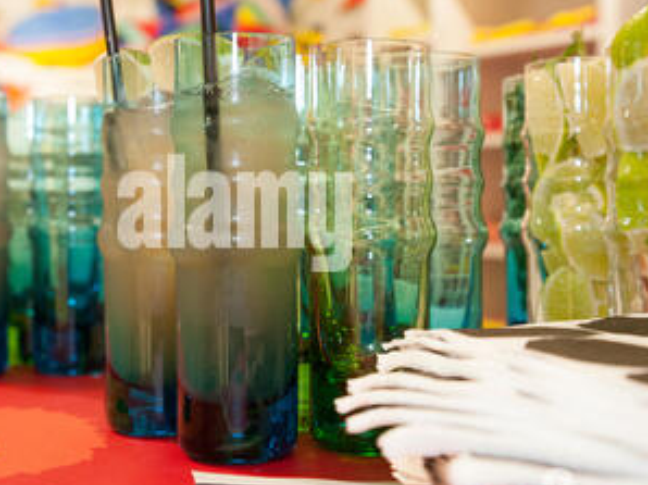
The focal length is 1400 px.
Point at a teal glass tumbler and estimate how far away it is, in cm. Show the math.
Pixel: (238, 251)
Edges: (238, 33), (238, 464)
Span in the image = 464 − 33 = 431 px
Real span ≈ 17.5 cm
Depth = focal length × real span ÷ span in the image = 1400 × 17.5 ÷ 431 = 56.8 cm
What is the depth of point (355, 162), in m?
0.58
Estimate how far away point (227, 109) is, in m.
0.57
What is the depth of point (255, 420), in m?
0.57
